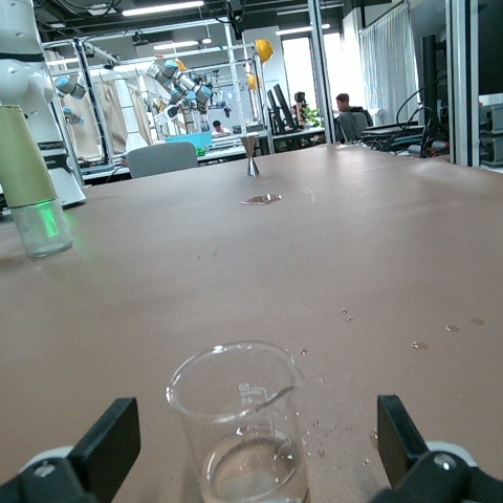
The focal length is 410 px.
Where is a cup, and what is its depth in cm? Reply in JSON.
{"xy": [232, 392], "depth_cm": 23.7}
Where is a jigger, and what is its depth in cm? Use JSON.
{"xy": [247, 140], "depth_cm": 120.8}
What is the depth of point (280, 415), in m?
0.217
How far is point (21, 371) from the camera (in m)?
0.307
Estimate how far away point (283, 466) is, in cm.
18.4
